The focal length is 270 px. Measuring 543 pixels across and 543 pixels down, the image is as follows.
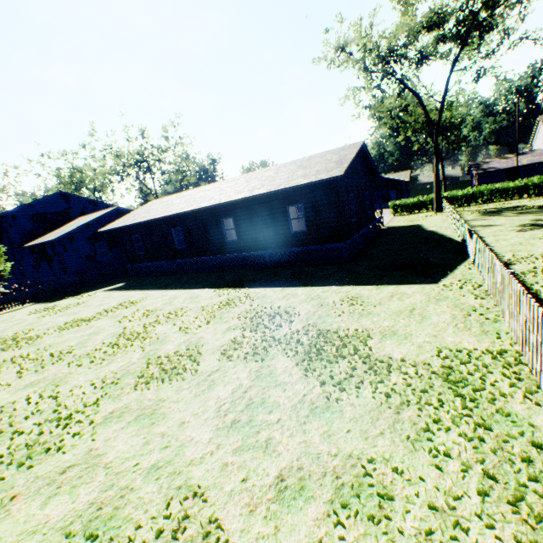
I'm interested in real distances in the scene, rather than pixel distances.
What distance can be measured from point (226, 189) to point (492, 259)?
16183 mm

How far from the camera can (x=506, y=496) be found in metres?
2.89

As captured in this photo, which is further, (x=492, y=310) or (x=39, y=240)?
(x=39, y=240)

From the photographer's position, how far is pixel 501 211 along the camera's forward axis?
22.5 m

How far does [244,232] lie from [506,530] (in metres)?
16.4

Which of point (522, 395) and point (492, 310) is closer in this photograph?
point (522, 395)

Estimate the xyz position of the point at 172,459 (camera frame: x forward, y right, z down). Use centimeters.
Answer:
(420, -153, 291)

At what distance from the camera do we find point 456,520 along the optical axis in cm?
275

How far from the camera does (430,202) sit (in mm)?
32906

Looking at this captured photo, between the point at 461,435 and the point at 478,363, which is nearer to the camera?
the point at 461,435

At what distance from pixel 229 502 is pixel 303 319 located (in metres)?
5.49

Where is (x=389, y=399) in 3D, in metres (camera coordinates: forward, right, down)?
(4.59, 1.99, 2.16)

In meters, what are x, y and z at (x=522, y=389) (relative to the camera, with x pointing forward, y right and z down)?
(4.29, 3.96, 1.86)

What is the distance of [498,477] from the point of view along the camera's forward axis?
3.12m

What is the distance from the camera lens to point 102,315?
43.4 ft

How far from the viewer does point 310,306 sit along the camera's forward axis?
9.44 metres

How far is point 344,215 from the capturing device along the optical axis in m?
14.8

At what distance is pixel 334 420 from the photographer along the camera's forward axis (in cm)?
436

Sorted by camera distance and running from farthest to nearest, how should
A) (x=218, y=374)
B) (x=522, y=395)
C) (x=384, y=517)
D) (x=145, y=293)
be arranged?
1. (x=145, y=293)
2. (x=218, y=374)
3. (x=522, y=395)
4. (x=384, y=517)

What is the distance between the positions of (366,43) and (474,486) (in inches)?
1299

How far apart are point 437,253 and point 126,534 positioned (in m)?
14.7

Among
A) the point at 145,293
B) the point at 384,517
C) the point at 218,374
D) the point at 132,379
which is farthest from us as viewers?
the point at 145,293

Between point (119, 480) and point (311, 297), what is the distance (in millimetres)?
7682
